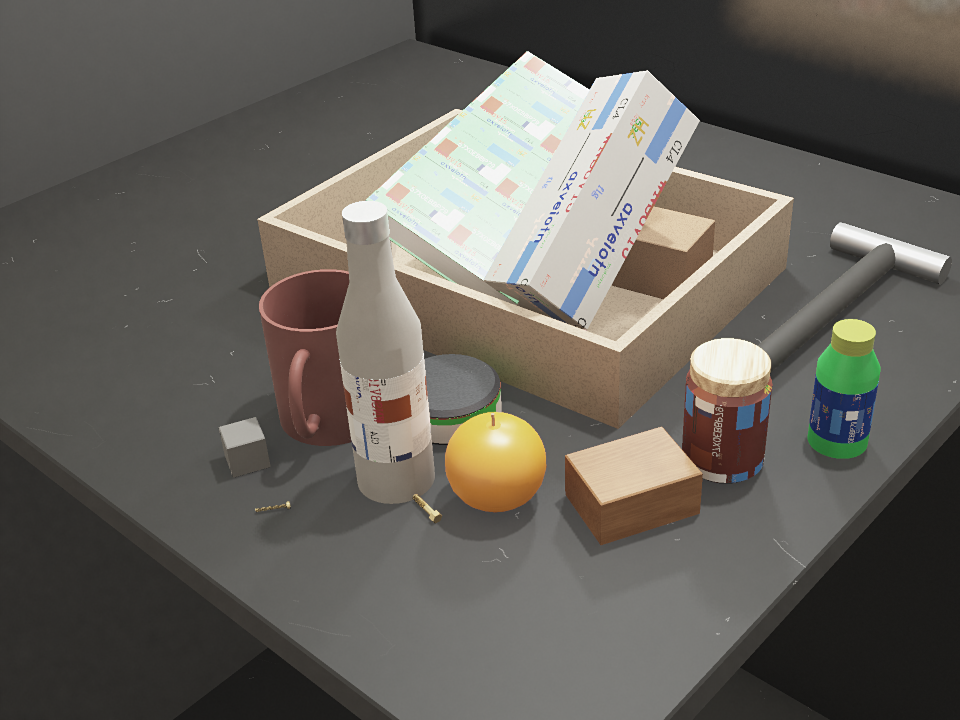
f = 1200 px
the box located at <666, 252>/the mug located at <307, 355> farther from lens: box
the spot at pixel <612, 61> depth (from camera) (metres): 1.51
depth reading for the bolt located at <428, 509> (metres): 0.88
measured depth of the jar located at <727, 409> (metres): 0.85
